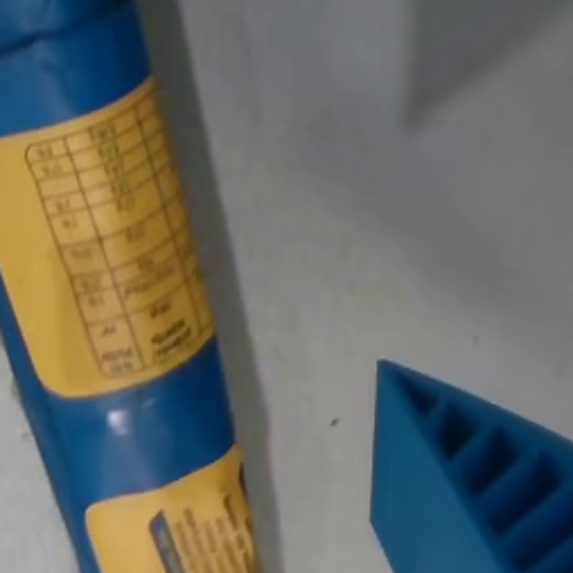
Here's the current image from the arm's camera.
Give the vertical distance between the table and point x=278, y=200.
0 cm

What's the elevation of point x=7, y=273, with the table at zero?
2 cm

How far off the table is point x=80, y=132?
3 cm

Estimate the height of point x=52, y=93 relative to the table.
3 cm

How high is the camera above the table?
24 cm

